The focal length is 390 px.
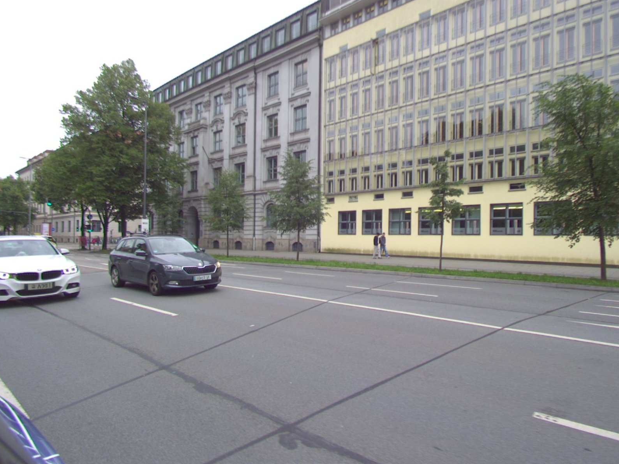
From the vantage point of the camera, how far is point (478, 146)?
24.4m

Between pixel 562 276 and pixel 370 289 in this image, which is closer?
pixel 370 289

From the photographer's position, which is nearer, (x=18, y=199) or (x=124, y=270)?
(x=124, y=270)

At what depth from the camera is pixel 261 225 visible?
3978 cm

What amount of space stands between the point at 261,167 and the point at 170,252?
99.6ft

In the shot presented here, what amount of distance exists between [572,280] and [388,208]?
17129mm

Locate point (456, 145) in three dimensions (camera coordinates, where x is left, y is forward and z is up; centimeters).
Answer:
(-981, 2535, 559)

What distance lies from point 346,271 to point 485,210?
12.0 metres

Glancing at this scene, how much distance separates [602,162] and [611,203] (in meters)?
1.33

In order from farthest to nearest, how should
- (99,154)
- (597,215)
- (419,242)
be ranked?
(99,154)
(419,242)
(597,215)

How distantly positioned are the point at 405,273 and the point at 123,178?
31918 millimetres

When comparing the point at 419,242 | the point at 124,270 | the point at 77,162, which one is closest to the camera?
the point at 124,270

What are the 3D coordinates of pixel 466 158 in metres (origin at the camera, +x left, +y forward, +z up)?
(-10.29, 24.83, 4.66)

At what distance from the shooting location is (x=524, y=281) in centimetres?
1330

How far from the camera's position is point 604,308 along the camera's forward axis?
7.24 metres

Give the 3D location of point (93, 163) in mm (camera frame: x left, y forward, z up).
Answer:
(20563, 38159, 6354)

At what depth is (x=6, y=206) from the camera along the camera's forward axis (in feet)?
256

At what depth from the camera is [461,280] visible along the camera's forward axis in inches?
514

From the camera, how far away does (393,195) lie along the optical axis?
2874 cm

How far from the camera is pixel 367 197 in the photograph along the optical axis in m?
30.4

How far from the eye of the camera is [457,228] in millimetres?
25296

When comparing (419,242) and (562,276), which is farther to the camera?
(419,242)

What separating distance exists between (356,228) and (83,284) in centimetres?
2253
